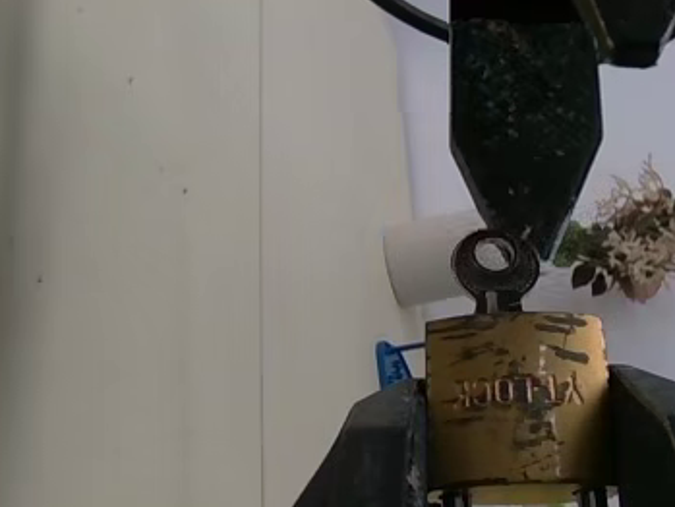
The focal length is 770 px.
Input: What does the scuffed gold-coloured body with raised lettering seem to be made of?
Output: It seems to be made of metal, probably brass.
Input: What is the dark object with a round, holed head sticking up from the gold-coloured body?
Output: It is a key.
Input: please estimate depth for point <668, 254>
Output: The camera sees point <668, 254> at a depth of 63.3 cm.
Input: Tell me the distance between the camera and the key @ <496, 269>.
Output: The distance between the camera and the key @ <496, 269> comes out to 10.9 cm.
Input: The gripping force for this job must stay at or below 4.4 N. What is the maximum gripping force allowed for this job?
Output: The maximum gripping force allowed is 4.4 N.
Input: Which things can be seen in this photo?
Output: There is a padlock with a key in it, dark gripper parts, a white cylindrical object, a plant with pale flowers, a blue object and a pale panelled surface.
